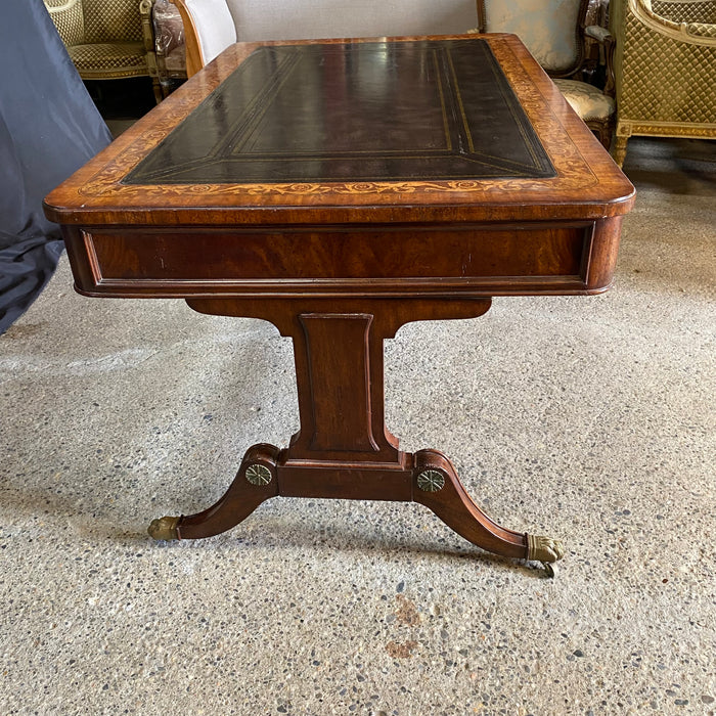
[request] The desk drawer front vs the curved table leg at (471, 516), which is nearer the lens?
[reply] desk drawer front
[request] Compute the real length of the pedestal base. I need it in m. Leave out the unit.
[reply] 0.65
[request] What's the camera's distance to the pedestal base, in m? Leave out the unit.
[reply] 1.76
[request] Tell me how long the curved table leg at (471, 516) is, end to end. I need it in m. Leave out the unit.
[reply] 0.28
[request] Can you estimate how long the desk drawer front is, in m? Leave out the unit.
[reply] 0.70
